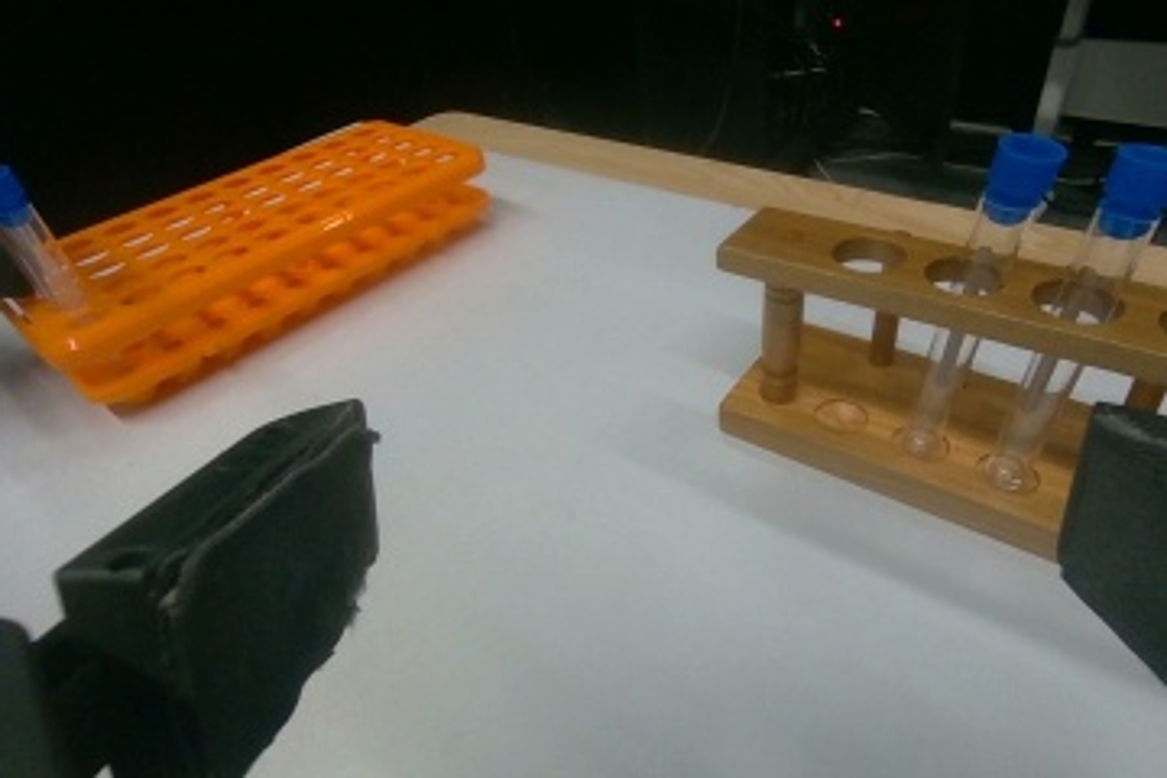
### A vertical line starts at the photo's centre and slides sideways. To reach a side edge without ever crossing the tube rack @ (818, 403), which way should it slide, left or right?
1. left
2. right
1.

### To hold on to the orange rack @ (222, 264) with a single half-width crop, which side should I cut away, right or left?
1. left
2. right
2.

